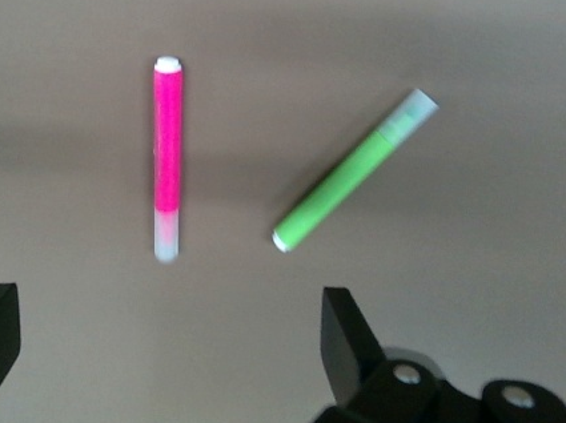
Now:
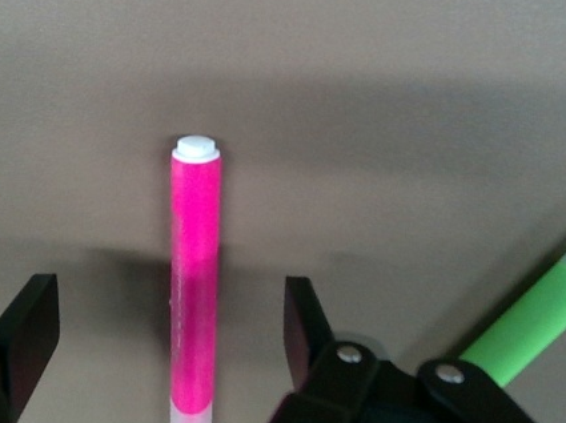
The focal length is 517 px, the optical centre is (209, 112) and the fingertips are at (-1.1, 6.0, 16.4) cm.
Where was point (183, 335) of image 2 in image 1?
[161, 172]
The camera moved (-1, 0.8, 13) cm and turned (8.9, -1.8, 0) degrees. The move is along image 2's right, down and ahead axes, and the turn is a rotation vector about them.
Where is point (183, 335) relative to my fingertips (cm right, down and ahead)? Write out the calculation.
Same point in image 1: (161, 172)
Lens distortion: small
Without the rotation = (161, 172) rotated by (-8.9, 1.8, 0) degrees = (176, 255)
Shift in y = 255 - 335 = -80 px
Pixels from centre = 255 - 112 = 143 px
Depth = (focal length * move down - pixels from centre * move ahead) / shift = (517 * 0.8 - 143 * 13) / (-80) = (413.6 - 1859) / (-80) = -1445.4 / (-80) = 18.1 cm
Right of the camera = (x - centre x) * depth / focal length = (183 - 209) * 18.1 / 517 = -0.9 cm
Down from the camera = (y - centre y) * depth / focal length = (335 - 112) * 18.1 / 517 = 7.8 cm
Offset = (right, down, depth) - fingertips = (-0.9, 7.8, 18.1) - (-1.1, 6.0, 16.4) = (0.2, 1.8, 1.7) cm
Between the fingers? no
